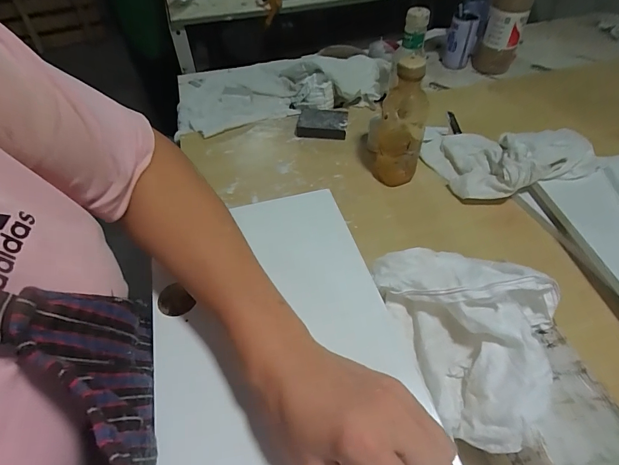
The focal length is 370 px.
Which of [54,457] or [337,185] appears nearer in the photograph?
[54,457]

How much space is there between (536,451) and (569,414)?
4.6cm

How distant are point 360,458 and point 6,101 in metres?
0.254

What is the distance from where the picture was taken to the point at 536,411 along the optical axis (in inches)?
11.85

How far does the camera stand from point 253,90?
887mm

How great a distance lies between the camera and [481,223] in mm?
605

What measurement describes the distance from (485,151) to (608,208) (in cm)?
20.1

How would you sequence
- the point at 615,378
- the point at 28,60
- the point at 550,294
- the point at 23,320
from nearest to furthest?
the point at 23,320, the point at 28,60, the point at 550,294, the point at 615,378

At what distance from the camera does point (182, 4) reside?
1271mm

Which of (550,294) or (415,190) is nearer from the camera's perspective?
(550,294)

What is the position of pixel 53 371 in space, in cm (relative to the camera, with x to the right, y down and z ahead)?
(-12.0, 6.6, 17.4)

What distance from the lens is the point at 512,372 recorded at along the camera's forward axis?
1.029 feet

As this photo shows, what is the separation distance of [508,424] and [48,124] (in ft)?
1.281

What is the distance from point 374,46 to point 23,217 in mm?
931

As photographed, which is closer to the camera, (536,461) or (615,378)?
(536,461)

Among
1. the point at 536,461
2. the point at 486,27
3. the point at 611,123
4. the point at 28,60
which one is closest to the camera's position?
the point at 28,60

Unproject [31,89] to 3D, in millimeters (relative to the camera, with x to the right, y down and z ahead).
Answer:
(-153, -79, 203)

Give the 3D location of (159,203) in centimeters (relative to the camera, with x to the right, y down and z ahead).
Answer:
(-11.5, -2.2, 28.0)

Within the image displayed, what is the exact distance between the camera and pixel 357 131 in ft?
2.513

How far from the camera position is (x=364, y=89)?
0.828 meters

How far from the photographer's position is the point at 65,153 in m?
0.224

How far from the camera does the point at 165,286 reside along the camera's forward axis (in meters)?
0.333

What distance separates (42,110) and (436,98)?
2.616 feet
